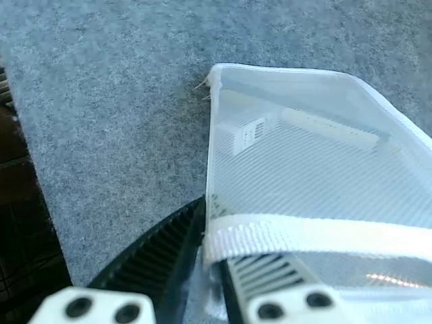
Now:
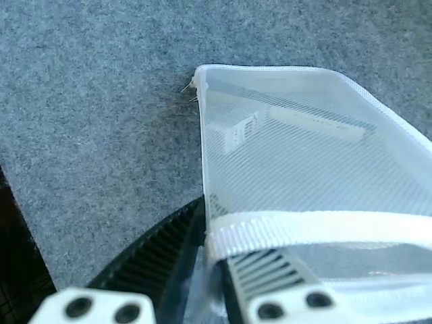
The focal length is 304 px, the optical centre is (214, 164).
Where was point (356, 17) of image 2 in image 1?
[397, 36]
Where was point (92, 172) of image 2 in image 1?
[117, 160]
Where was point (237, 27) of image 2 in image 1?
[277, 32]
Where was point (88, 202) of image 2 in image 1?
[110, 190]
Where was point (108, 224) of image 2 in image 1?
[127, 213]
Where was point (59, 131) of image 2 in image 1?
[88, 116]
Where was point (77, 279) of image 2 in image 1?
[91, 265]
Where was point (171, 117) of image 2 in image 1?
[201, 114]
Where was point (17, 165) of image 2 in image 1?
[43, 145]
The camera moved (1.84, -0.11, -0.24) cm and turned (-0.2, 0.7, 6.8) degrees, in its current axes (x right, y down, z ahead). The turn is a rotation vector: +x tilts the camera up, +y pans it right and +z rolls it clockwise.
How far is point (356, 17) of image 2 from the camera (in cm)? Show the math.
Match in image 1: (397, 36)
Lens distortion: small
With the camera's turn undone = (397, 36) rotated by (0.2, -0.7, -6.8) degrees = (376, 15)
Disparity in x = 376 − 356 = 20 px
Pixels from centre = 376 − 214 = 162 px
Depth = (focal length × move right − pixels from centre × move ahead) / disparity = (304 × 1.84 − 162 × (-0.24)) / 20 = (559.36 − (-38.88)) / 20 = 598.24 / 20 = 29.9 cm
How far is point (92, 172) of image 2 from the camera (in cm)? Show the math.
Match in image 1: (117, 160)
Lens distortion: small
With the camera's turn undone = (117, 160) rotated by (0.2, -0.7, -6.8) degrees = (113, 171)
Disparity in x = 113 − 92 = 21 px
Pixels from centre = 113 − 214 = -101 px
Depth = (focal length × move right − pixels from centre × move ahead) / disparity = (304 × 1.84 − (-101) × (-0.24)) / 21 = (559.36 − 24.24) / 21 = 535.12 / 21 = 25.5 cm
